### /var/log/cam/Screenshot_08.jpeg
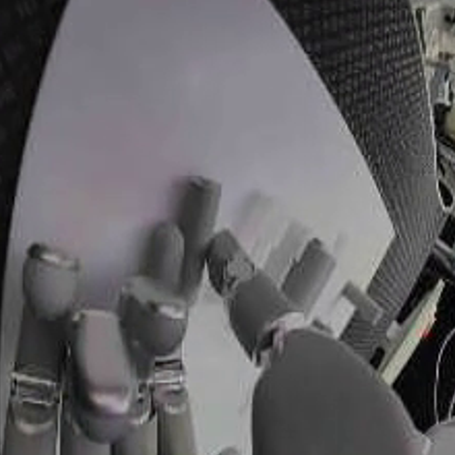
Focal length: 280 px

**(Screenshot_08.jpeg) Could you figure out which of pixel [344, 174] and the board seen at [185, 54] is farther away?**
pixel [344, 174]

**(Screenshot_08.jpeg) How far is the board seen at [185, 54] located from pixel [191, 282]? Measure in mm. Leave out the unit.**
81

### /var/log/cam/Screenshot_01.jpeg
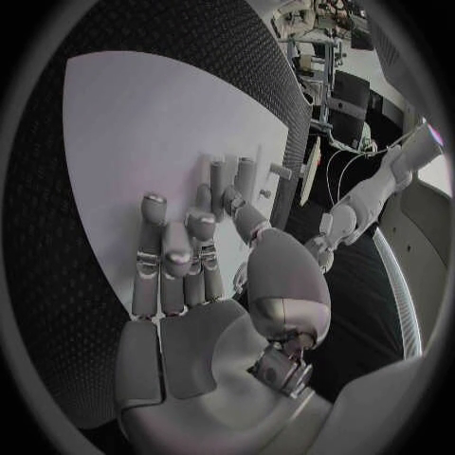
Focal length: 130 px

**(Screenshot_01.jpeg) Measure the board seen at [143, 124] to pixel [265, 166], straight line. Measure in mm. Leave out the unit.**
219

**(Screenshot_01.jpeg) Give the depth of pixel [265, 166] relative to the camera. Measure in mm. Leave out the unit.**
234

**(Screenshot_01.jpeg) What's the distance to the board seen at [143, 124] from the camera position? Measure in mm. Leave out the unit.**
70

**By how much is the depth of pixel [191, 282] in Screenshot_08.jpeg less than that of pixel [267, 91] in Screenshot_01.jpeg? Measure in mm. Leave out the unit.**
31

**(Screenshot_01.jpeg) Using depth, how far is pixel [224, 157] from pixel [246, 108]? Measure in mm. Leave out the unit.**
66

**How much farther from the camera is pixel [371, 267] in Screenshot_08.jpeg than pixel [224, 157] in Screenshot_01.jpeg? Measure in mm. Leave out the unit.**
190

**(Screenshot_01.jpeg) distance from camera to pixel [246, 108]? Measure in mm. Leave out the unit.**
140

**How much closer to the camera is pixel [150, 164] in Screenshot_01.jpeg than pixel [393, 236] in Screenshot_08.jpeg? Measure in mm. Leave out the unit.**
269

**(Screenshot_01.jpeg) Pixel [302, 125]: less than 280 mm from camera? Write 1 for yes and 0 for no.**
0

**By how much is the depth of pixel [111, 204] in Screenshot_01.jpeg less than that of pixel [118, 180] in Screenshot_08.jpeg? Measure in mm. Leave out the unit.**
35

